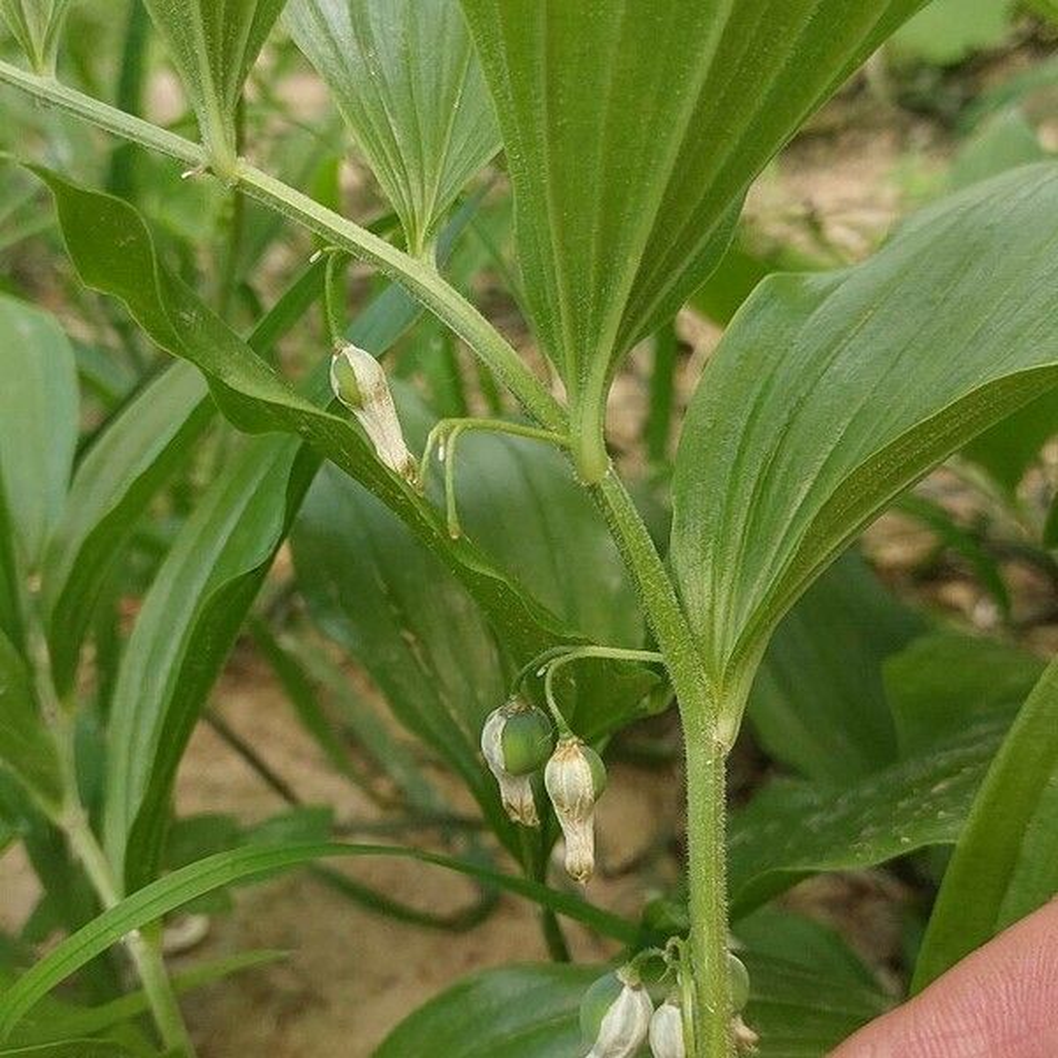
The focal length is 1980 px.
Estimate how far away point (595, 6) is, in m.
0.17
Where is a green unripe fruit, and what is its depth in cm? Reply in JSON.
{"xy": [526, 741], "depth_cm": 21.1}
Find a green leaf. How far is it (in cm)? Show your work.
Position in the image: (267, 392)
Edge pixels: (34, 170), (563, 640)
Apparent size = sqrt((563 - 34)^2 + (640 - 170)^2) = 708 px
Physical size: about 7.2 cm
Distance from the camera = focal length * physical size / apparent size = 1980 * 7.2 / 708 = 20.1 cm
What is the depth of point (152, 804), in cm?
25.8
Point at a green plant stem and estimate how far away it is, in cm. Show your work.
Position in the image: (699, 773)
Edge pixels: (614, 476), (730, 1053)
Apparent size = sqrt((730 - 614)^2 + (1053 - 476)^2) = 589 px
Physical size: about 6.2 cm
Distance from the camera = focal length * physical size / apparent size = 1980 * 6.2 / 589 = 20.8 cm
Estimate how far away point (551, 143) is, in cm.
18.6
